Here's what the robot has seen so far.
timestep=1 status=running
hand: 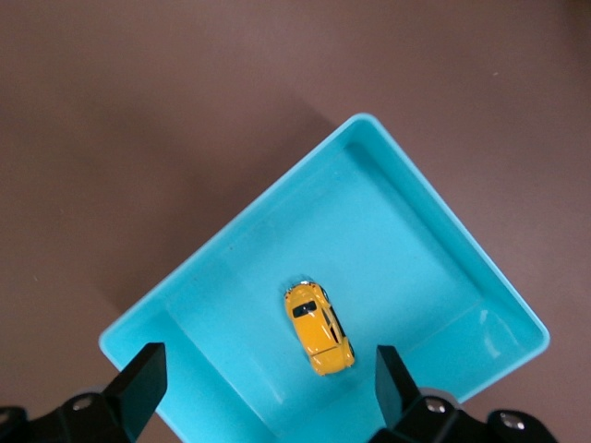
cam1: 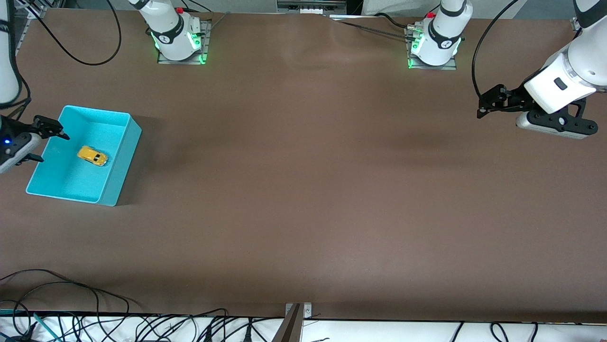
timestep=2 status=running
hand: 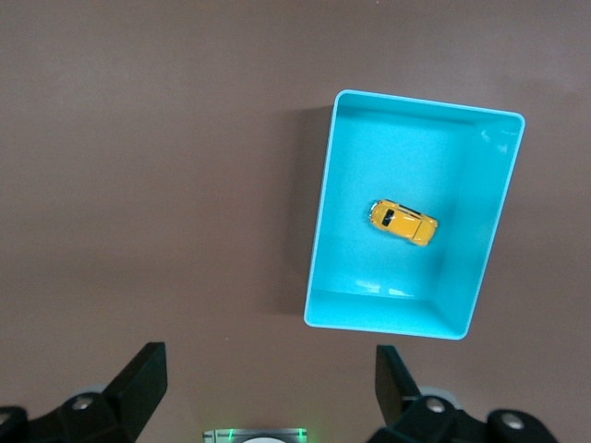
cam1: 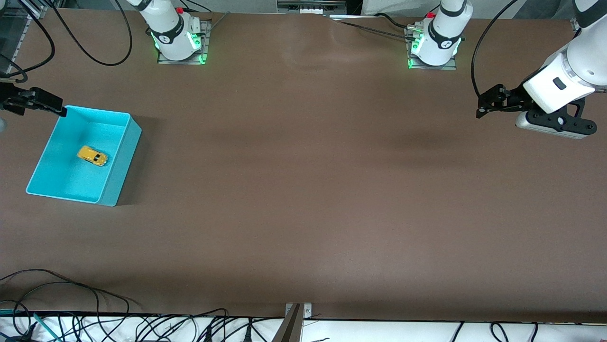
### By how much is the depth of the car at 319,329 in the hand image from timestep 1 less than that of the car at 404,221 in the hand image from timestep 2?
16.7 centimeters

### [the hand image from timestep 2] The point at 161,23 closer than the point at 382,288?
Yes

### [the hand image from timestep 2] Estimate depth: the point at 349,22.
About 49.9 centimeters

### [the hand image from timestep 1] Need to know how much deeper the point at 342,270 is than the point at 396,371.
About 27.2 centimeters

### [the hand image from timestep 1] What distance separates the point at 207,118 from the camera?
About 38.8 centimeters

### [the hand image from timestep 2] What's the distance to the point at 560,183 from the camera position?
About 56.6 centimeters

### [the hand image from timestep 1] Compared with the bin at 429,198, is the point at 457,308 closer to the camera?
No

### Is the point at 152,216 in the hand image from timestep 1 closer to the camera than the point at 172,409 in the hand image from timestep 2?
Yes

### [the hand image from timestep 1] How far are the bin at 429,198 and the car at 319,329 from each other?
About 17.5 centimeters

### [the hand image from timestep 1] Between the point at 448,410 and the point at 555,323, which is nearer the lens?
The point at 448,410

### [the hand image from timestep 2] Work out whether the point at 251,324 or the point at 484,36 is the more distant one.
The point at 251,324

